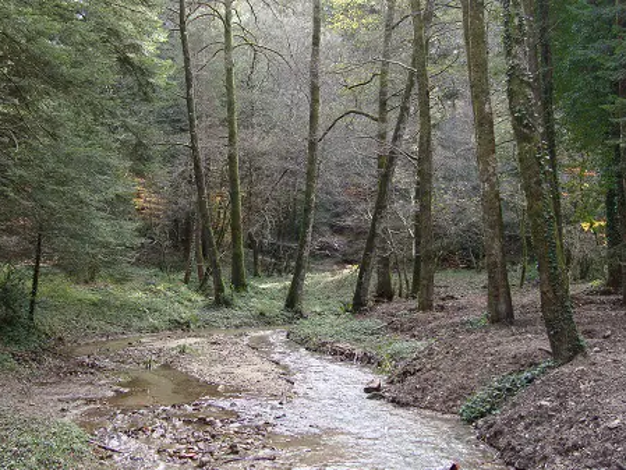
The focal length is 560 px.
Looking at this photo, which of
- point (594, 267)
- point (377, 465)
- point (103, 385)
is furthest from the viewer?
point (594, 267)

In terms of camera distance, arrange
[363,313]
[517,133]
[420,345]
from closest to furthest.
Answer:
[517,133], [420,345], [363,313]

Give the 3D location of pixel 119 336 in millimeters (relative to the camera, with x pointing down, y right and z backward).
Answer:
(2973, -5664, -15933)

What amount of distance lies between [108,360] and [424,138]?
398 inches

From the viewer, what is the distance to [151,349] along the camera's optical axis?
45.0ft

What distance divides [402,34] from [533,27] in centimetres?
662

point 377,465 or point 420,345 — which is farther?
point 420,345

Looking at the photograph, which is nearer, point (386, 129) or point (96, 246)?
point (96, 246)

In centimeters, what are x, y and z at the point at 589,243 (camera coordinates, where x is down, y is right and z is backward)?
(32, 1067, -2213)

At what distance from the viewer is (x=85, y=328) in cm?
1557

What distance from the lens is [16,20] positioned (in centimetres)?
868

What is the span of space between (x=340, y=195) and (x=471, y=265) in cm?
1113

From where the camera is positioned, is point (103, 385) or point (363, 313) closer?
point (103, 385)

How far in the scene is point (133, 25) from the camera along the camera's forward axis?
13435 millimetres

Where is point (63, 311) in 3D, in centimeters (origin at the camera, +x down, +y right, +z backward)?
(225, -732, -1591)

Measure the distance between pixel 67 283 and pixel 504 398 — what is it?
16.4 metres

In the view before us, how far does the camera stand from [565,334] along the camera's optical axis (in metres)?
7.47

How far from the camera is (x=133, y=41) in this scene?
530 inches

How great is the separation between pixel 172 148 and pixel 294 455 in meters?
24.3

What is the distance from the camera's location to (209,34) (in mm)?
26270

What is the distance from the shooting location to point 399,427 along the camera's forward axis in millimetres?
7180

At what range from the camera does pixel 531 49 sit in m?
13.7

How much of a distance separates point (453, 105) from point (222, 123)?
1173 cm
